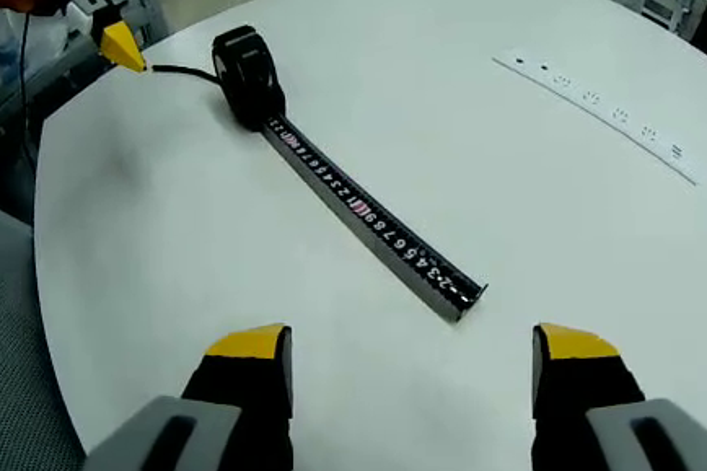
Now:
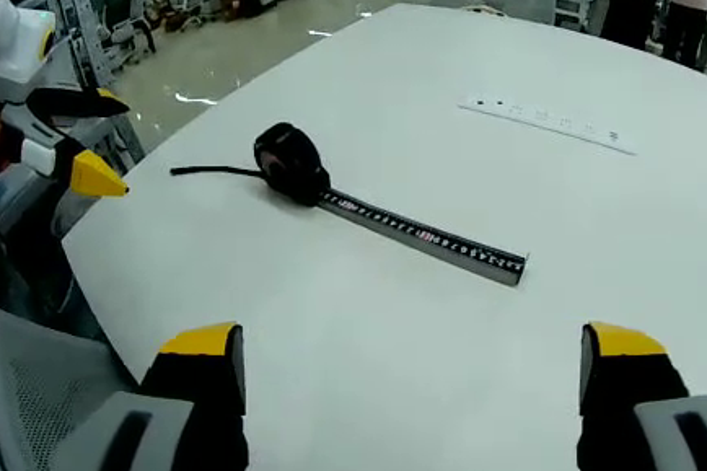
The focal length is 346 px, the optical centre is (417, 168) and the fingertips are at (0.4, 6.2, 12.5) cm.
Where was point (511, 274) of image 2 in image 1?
[453, 307]
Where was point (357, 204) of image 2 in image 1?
[300, 141]
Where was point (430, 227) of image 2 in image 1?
[370, 197]
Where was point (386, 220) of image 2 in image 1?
[322, 171]
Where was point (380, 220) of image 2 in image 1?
[315, 169]
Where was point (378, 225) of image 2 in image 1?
[311, 174]
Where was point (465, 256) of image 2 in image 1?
[397, 255]
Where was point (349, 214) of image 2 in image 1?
[287, 150]
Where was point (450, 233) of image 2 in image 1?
[392, 215]
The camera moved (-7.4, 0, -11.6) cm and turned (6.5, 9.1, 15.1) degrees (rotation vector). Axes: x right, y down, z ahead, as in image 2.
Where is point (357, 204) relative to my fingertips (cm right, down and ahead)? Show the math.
Same point in image 1: (300, 141)
Lens distortion: small
With the camera's turn undone = (300, 141) rotated by (-6.5, -9.1, -15.1) degrees = (237, 221)
Parallax in x = 237 - 357 = -120 px
Pixels from centre = 237 - 417 = -180 px
Depth = (focal length × move right - pixels from centre × move ahead) / parallax = (346 × (-7.4) - (-180) × (-11.6)) / (-120) = (-2560.4 - 2088) / (-120) = -4648.4 / (-120) = 38.7 cm
Right of the camera ≈ -6.8 cm
Down from the camera ≈ 4.2 cm
From the fingertips = (right, down, depth) - fingertips = (-6.8, 4.2, 38.7) - (0.4, 6.2, 12.5) = (-7.2, -2.0, 26.2) cm
If I closed now, would that point be between the fingertips? no
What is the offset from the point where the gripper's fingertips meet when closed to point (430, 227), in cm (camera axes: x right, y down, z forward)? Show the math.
Same point in image 1: (370, 197)
Lens distortion: small
With the camera's turn undone = (370, 197) rotated by (-6.5, -9.1, -15.1) degrees = (327, 258)
Parallax in x = 327 - 430 = -103 px
Pixels from centre = 327 - 417 = -90 px
Depth = (focal length × move right - pixels from centre × move ahead) / parallax = (346 × (-7.4) - (-90) × (-11.6)) / (-103) = (-2560.4 - 1044) / (-103) = -3604.4 / (-103) = 35.0 cm
Right of the camera ≈ 1.4 cm
Down from the camera ≈ 6.1 cm
From the fingertips = (right, down, depth) - fingertips = (1.4, 6.1, 35.0) - (0.4, 6.2, 12.5) = (1.0, -0.1, 22.5) cm
If I closed now, would that point be between the fingertips? no
